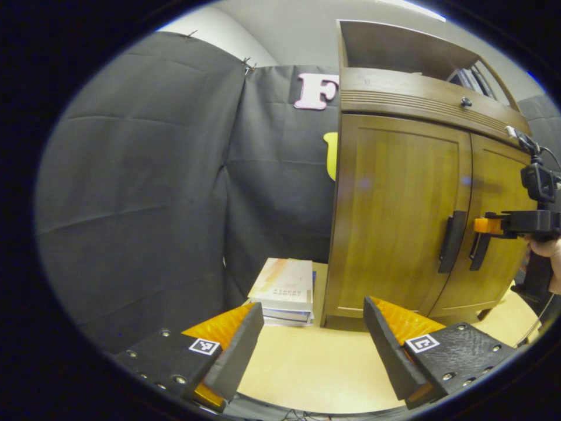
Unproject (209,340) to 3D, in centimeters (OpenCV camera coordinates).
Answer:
(-4.6, 8.4, 7.8)

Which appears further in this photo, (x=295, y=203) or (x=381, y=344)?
(x=295, y=203)

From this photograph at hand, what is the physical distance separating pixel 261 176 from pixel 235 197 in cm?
21.3

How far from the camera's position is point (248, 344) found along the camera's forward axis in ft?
0.303

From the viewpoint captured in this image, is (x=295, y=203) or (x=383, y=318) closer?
(x=383, y=318)

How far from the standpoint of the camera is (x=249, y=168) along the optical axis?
985mm

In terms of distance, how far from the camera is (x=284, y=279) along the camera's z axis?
1.792 ft

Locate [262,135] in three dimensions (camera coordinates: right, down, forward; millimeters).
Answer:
(-107, -452, 925)

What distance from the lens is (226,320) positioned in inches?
4.17

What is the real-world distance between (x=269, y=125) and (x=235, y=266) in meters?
0.981

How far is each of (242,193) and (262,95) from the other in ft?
2.190

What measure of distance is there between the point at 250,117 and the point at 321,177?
1.861 ft

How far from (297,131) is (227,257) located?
94.0 centimetres

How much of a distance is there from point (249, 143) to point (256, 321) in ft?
3.262

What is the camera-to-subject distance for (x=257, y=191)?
0.994 meters

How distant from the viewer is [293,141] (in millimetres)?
878

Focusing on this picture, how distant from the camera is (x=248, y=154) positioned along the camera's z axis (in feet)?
3.195

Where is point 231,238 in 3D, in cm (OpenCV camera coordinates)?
(-30.3, 19.0, 111.0)

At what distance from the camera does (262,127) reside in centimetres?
91.6

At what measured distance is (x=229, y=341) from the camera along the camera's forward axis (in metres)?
0.079
